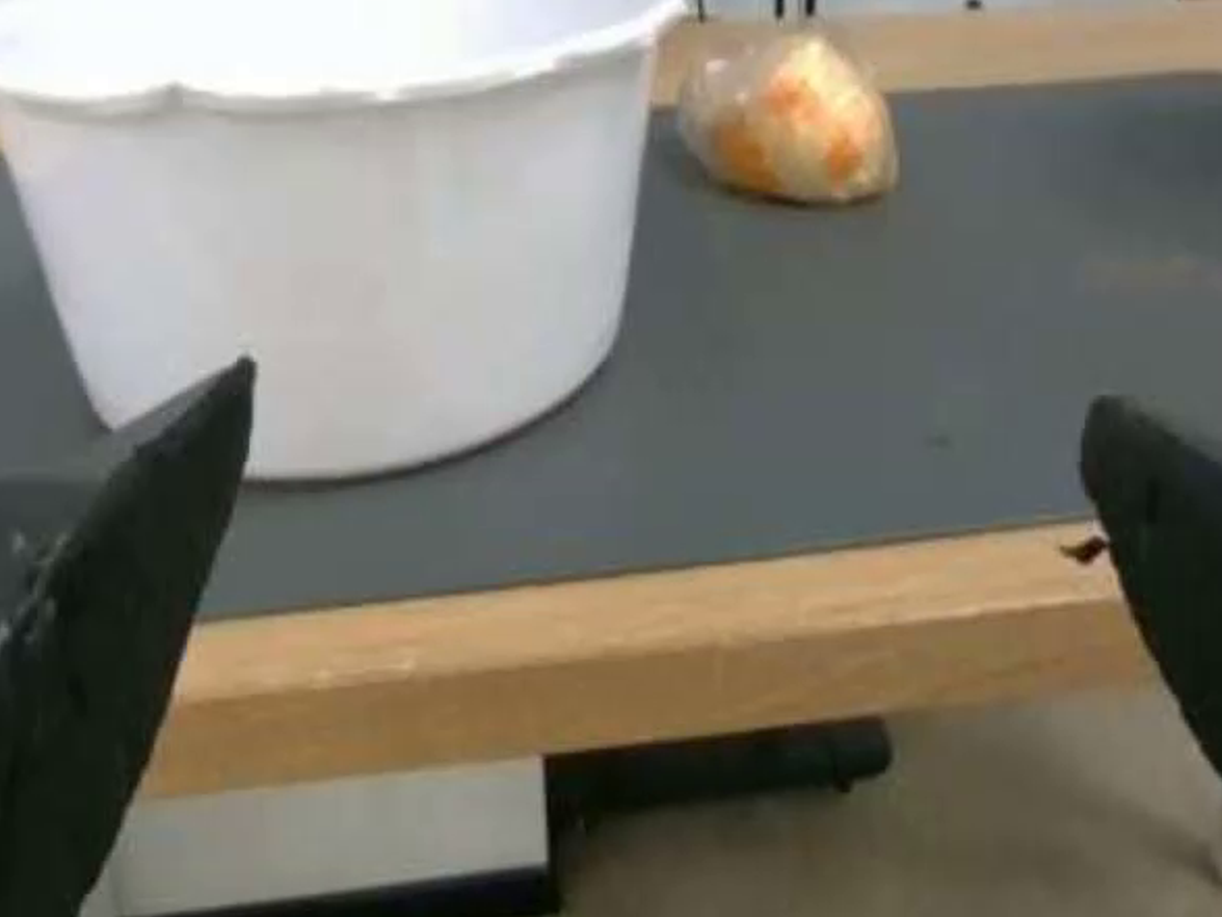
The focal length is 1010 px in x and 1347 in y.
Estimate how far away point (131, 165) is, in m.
0.264
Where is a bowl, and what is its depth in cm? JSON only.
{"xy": [337, 186], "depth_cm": 26.8}
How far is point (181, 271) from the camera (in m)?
0.277
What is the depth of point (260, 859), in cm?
112.0
